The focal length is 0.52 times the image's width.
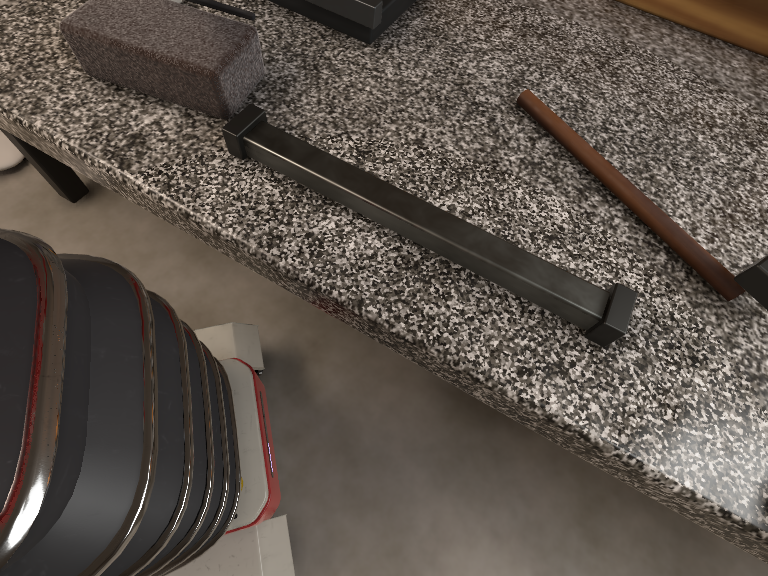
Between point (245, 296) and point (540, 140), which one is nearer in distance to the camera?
point (540, 140)

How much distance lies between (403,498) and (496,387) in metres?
0.530

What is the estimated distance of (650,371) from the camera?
0.540 m

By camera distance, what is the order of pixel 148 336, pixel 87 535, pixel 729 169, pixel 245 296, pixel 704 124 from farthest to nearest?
1. pixel 245 296
2. pixel 704 124
3. pixel 729 169
4. pixel 148 336
5. pixel 87 535

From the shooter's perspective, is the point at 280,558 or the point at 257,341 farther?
the point at 257,341

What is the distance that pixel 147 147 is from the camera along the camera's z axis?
64.2 cm

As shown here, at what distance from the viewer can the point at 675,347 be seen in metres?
0.560

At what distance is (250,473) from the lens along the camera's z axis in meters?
0.713

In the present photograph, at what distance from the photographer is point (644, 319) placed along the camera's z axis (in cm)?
57.6

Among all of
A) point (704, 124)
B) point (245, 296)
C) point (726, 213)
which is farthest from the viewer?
point (245, 296)

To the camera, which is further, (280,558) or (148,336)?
(280,558)

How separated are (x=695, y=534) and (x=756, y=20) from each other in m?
1.126

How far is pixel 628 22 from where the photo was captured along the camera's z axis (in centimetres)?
93.7

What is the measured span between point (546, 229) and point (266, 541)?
714 mm

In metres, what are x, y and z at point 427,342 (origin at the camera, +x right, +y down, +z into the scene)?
(0.056, 0.070, 0.533)

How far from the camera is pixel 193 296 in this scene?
42.98 inches

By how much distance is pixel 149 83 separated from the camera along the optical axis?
0.661 m

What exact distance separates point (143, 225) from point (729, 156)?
54.49 inches

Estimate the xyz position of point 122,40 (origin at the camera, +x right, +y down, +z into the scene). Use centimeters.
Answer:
(-39.1, -37.0, 61.8)

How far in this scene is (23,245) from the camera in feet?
1.254

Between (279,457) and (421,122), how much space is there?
763 mm

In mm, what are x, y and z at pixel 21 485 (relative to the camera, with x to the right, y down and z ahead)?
(-258, 141, 295)

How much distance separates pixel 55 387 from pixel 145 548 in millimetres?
200
